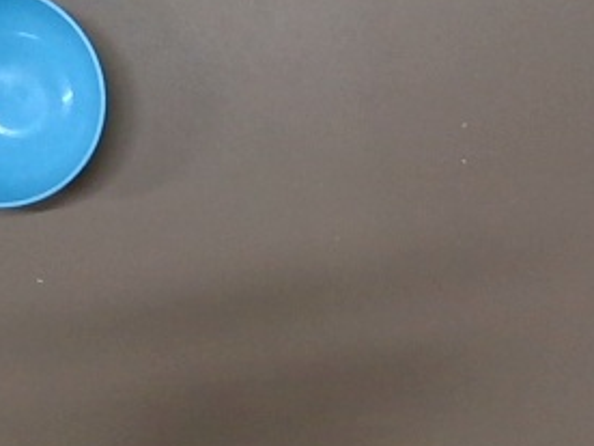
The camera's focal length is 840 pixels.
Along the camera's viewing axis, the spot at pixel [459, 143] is 57.4 centimetres out.
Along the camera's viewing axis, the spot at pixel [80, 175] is 56.3 centimetres out.
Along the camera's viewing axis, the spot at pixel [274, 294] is 58.1 centimetres out.
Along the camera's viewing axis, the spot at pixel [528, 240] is 58.6 centimetres out.
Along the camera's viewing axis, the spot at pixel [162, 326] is 58.0 centimetres out.
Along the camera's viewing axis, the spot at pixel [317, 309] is 58.4 centimetres out.
